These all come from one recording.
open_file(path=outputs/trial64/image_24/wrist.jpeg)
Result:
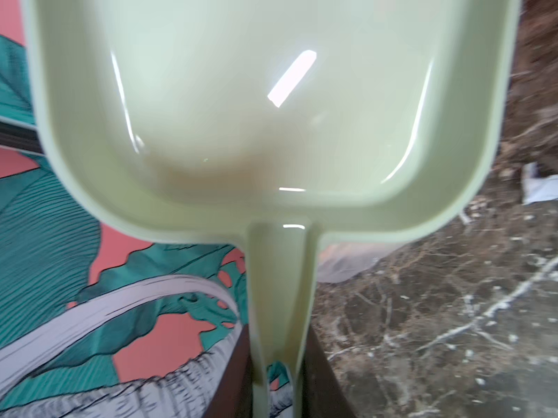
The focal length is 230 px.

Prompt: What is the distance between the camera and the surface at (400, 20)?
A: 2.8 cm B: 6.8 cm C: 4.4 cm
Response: B

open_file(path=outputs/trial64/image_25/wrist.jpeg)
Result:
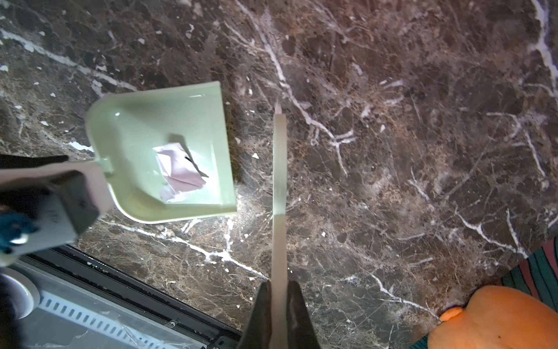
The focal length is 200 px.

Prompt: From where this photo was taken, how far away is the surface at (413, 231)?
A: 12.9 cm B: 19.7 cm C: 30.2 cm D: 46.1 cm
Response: C

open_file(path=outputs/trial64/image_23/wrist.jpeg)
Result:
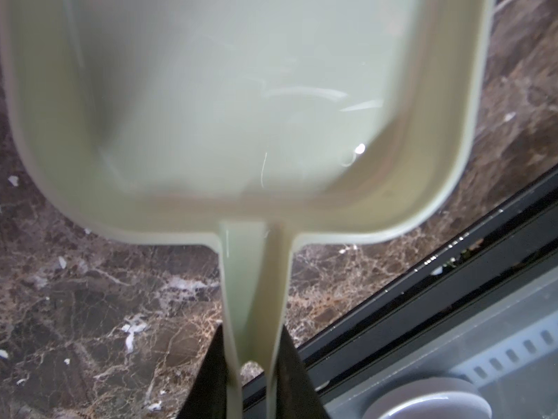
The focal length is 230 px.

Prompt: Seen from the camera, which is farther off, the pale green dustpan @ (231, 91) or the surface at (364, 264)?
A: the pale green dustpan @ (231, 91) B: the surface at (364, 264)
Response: B

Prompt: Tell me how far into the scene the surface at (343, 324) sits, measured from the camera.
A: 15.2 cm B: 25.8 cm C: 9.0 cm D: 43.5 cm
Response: A

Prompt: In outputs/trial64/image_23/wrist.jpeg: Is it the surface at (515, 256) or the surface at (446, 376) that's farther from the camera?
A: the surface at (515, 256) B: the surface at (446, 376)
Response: B

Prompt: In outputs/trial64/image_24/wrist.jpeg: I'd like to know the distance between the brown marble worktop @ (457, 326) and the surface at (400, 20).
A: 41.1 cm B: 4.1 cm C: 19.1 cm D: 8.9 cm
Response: A

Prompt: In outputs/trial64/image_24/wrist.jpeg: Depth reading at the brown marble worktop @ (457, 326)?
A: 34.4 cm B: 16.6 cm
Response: A

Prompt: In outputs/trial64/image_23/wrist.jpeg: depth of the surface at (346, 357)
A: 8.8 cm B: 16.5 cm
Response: B

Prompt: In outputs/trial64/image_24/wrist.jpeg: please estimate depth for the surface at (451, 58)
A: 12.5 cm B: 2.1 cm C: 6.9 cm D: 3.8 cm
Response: C

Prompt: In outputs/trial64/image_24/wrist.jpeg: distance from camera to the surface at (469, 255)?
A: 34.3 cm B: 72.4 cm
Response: A

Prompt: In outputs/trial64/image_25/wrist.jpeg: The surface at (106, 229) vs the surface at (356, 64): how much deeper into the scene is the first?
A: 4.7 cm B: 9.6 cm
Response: A

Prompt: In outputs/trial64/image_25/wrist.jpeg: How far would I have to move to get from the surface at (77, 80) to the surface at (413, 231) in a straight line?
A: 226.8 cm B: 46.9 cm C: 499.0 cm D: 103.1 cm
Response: B

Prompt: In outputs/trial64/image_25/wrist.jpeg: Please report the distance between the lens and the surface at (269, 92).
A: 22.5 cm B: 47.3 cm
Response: A

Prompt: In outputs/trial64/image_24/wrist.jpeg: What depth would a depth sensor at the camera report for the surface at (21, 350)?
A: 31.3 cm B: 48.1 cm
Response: A

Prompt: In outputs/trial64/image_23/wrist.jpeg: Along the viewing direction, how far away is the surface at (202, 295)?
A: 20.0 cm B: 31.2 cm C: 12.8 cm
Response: C

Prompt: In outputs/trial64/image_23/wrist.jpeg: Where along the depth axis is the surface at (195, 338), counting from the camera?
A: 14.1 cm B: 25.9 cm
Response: A

